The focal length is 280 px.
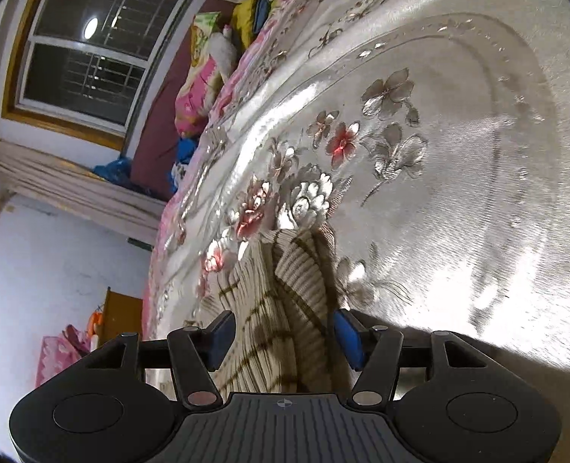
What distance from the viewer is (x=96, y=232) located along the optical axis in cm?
217.3

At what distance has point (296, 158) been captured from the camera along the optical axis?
0.277m

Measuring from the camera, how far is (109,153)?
2029 millimetres

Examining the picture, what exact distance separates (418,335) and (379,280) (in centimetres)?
4.0

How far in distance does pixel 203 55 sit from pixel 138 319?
1581 millimetres

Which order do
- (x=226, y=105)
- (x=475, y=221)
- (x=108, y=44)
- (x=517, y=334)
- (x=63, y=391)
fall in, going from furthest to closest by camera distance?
(x=108, y=44) > (x=226, y=105) > (x=475, y=221) > (x=517, y=334) > (x=63, y=391)

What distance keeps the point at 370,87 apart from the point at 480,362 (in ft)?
0.706

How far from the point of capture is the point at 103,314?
1.322 meters

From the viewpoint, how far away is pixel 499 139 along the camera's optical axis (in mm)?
99

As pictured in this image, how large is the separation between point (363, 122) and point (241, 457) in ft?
0.710

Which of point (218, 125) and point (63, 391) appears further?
point (218, 125)

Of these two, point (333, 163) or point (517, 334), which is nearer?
point (517, 334)

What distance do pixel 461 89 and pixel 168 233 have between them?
0.939 m

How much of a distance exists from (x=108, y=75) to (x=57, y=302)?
1.868 meters

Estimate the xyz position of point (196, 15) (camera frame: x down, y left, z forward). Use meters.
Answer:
(-1.263, 0.506, 1.224)

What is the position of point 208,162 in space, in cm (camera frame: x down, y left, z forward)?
(-16.3, 17.8, 62.8)

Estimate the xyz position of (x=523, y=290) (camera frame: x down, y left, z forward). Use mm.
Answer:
(20, -89, 75)

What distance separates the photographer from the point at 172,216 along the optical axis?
0.971 m

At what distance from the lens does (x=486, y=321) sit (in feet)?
0.281

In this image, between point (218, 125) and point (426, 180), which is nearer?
point (426, 180)

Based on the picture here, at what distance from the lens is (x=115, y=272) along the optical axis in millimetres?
2087

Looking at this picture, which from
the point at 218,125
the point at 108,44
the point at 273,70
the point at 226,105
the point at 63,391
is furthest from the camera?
the point at 108,44

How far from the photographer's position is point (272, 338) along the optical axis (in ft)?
0.499
